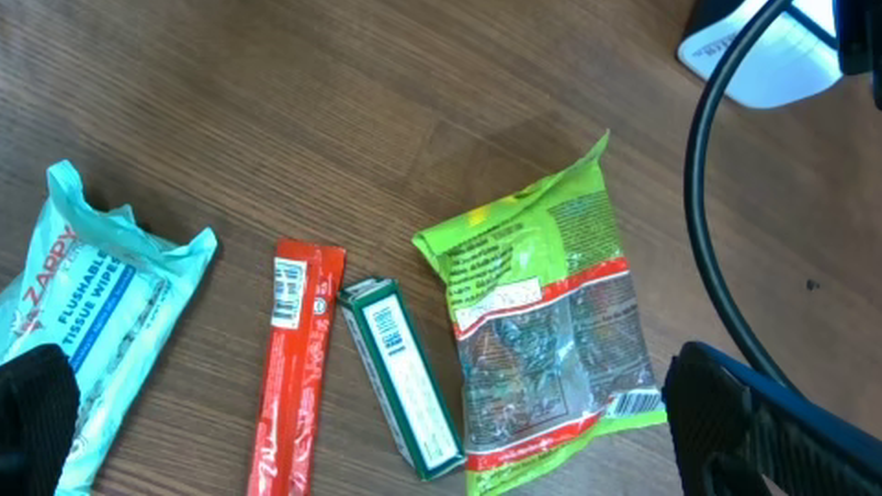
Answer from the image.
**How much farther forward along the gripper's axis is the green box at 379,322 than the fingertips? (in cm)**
14.7 centimeters

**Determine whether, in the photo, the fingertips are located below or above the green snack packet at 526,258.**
below

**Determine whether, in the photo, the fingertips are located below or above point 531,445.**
above

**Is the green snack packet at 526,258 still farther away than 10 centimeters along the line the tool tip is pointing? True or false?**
true

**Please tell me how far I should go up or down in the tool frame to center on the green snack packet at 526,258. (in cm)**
down 10.3 centimeters

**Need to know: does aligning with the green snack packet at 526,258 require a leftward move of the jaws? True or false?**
false

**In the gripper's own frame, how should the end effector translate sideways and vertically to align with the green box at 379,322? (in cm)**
right 0.3 centimeters, down 11.5 centimeters

